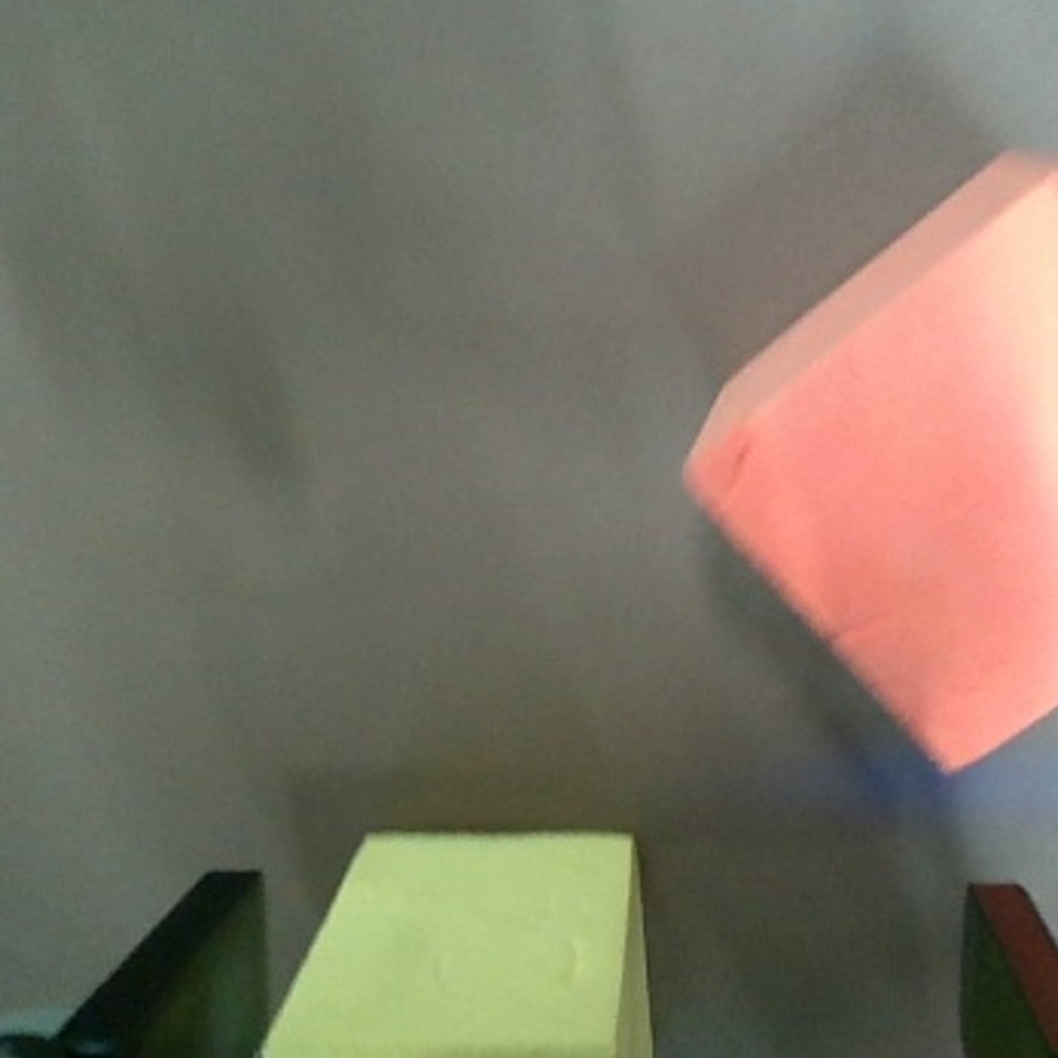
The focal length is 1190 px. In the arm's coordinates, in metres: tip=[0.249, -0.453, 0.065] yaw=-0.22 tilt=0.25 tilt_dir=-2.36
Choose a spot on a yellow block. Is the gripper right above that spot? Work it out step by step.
Yellow block: at (464, 1016)
Going straight down, the gripper lands at: (692, 695)
Error right in the image ≈ -0.029 m
Error up in the image ≈ -0.027 m
Image right, in the arm's axes = (cos(yaw), sin(yaw)) = (cos(-0.22), sin(-0.22)) = (0.976, -0.218)
Image up, in the arm's axes = (-sin(yaw), cos(yaw)) = (0.218, 0.976)
Move = error right · image right + error up · image up = -0.029 · (0.976, -0.218) + (-0.027) · (0.218, 0.976) = (-0.034, -0.020) m
Target = tip + move = (0.249, -0.453) + (-0.034, -0.020) = (0.215, -0.473) m
Distance to move = √((-0.034)² + (-0.020)²) = 0.039 m
Lined up (within 0.02 m)? 0.039 ≥ 0.02, so no
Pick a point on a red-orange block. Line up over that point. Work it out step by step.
Red-orange block: at (1019, 498)
Going straight down, the gripper lands at: (692, 695)
Error right in the image ≈ 0.053 m
Error up in the image ≈ 0.060 m
Image right, in the arm's axes = (cos(yaw), sin(yaw)) = (cos(-0.22), sin(-0.22)) = (0.976, -0.218)
Image up, in the arm's axes = (-sin(yaw), cos(yaw)) = (0.218, 0.976)
Move = error right · image right + error up · image up = 0.053 · (0.976, -0.218) + 0.060 · (0.218, 0.976) = (0.065, 0.047) m
Target = tip + move = (0.249, -0.453) + (0.065, 0.047) = (0.314, -0.406) m
Distance to move = √(0.065² + 0.047²) = 0.080 m
Lined up before the move (within 0.02 m)? 0.080 ≥ 0.02, so no
